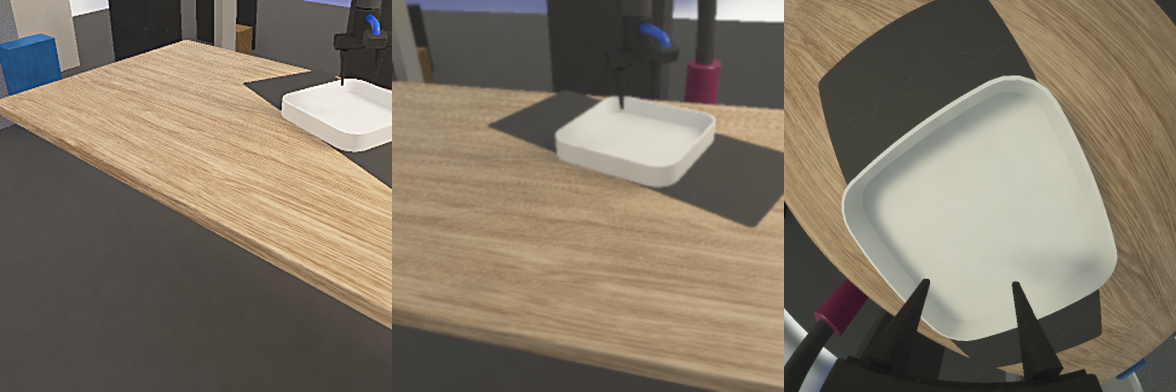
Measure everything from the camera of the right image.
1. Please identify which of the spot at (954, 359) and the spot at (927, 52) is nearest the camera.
The spot at (927, 52), it seems.
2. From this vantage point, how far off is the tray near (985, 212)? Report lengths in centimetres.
About 20.8 cm.
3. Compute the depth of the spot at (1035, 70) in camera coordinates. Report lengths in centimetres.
I'd estimate 16.9 cm.
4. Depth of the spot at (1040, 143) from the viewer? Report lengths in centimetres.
It's roughly 18.6 cm from the lens.
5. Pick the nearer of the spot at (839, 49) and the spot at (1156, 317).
It looks like the spot at (839, 49) is nearer.
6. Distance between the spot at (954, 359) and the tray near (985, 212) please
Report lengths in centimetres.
Approximately 215.5 cm.
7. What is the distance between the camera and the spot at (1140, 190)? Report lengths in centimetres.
Roughly 19.1 cm from the viewpoint.
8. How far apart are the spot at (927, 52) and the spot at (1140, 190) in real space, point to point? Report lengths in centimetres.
Estimated: 31.4 cm.
